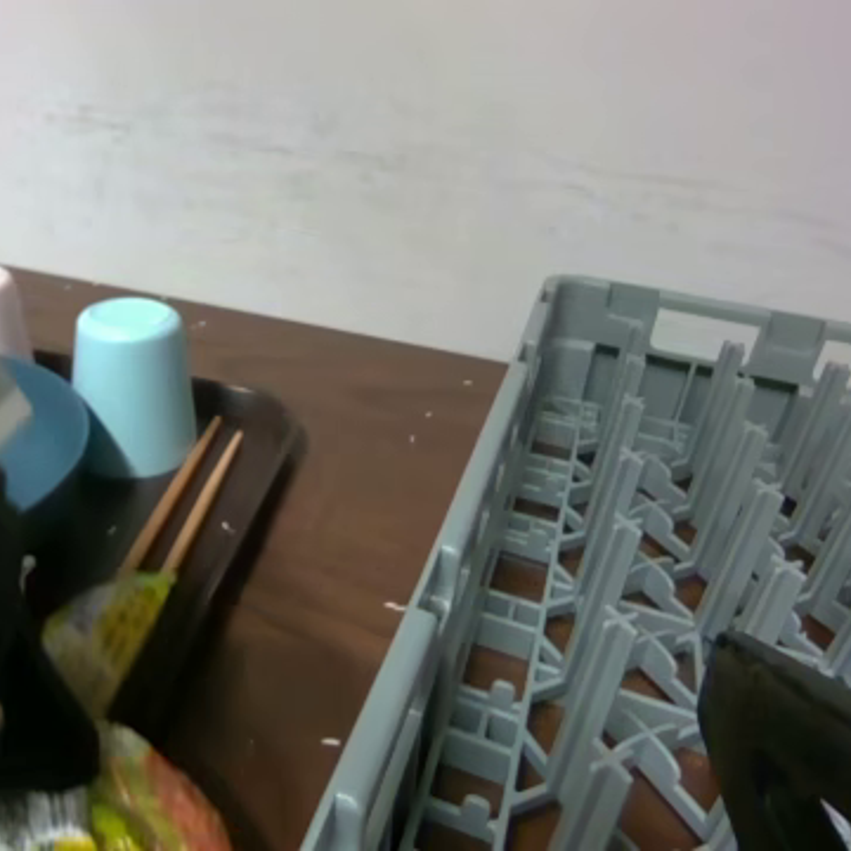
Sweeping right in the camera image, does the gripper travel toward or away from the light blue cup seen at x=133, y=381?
away from
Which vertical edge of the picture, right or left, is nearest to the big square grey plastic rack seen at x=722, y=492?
right
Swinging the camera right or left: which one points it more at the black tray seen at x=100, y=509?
left
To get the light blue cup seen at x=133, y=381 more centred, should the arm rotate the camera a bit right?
no
